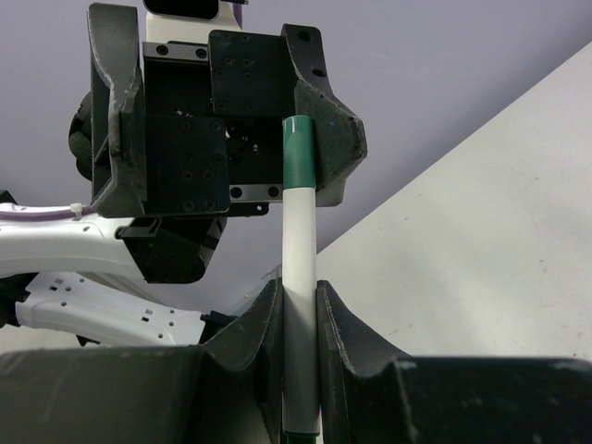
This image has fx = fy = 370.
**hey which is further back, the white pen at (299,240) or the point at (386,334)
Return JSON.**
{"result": "point at (386,334)"}

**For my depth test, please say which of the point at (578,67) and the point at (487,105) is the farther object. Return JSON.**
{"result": "point at (487,105)"}

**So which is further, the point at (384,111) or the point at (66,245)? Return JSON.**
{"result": "point at (384,111)"}

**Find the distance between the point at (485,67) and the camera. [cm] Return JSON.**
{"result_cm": 57.2}

